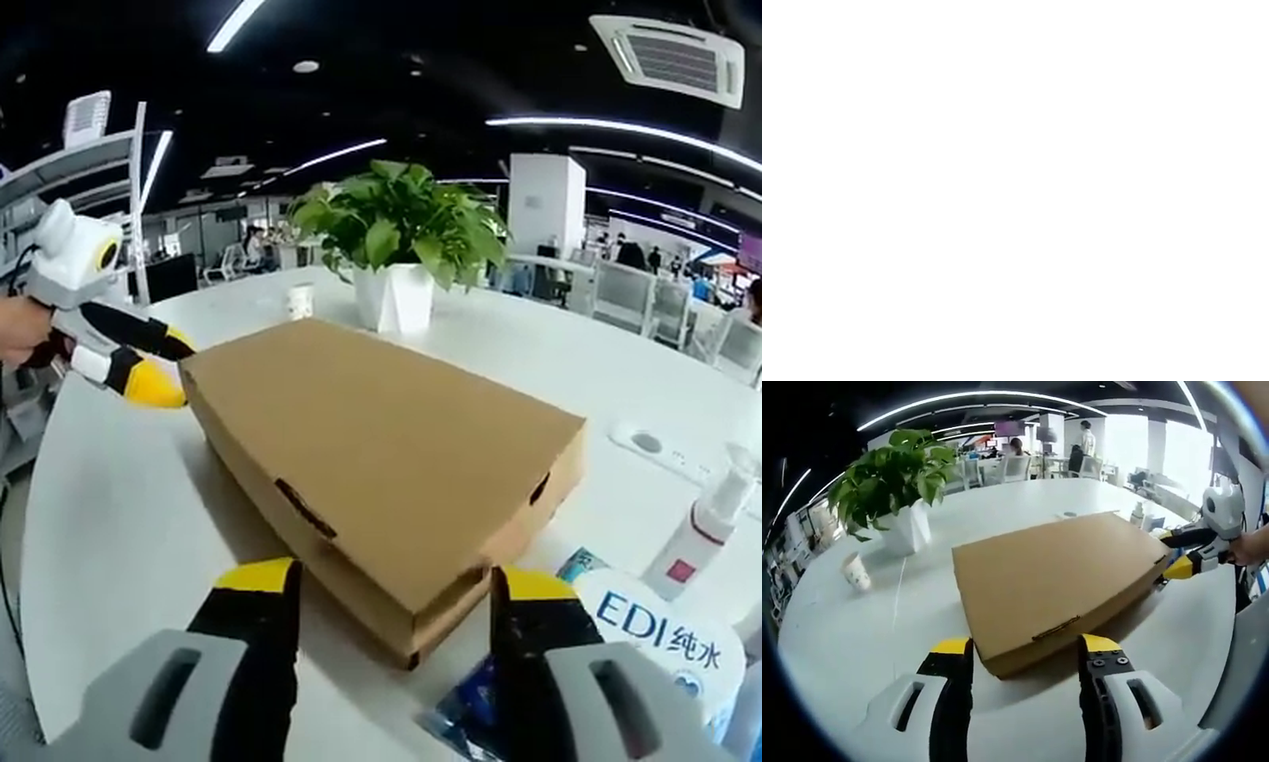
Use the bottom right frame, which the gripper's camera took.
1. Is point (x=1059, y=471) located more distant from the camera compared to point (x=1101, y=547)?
Yes
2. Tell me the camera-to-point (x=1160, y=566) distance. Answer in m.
Approximately 0.18 metres.
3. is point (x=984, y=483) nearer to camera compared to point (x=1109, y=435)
Yes
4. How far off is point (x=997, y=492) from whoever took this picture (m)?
Depth: 0.76 metres.
